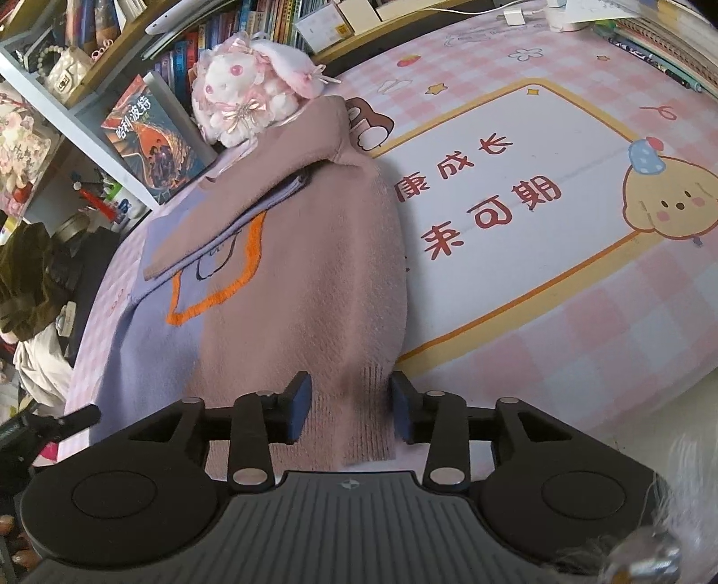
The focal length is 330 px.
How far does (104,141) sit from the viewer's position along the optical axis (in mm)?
489

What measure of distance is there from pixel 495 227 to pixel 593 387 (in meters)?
0.107

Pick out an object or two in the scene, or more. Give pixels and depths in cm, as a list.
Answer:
- pink sleeve (251,197): 29.9 cm
- upright book (152,143): 48.6 cm

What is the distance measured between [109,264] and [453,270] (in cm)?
77.8

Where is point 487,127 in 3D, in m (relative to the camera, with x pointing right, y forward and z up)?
(0.113, 0.228, 0.139)

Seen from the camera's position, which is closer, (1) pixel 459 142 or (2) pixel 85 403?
(1) pixel 459 142

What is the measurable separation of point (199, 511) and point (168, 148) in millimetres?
614

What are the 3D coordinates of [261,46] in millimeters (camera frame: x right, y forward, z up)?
(-126, 381, 374)

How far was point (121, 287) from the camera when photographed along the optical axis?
0.493 m

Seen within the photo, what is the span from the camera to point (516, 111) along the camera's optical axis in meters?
0.221

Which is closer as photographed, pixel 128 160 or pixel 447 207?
pixel 447 207

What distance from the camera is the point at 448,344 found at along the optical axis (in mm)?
161

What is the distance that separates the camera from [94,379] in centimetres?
38.6

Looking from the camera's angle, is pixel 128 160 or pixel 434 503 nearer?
pixel 434 503

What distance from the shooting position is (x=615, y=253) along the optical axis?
0.132 meters

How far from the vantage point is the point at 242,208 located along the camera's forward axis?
0.996ft

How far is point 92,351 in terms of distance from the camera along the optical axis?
0.443m

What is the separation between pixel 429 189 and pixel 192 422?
0.681 ft
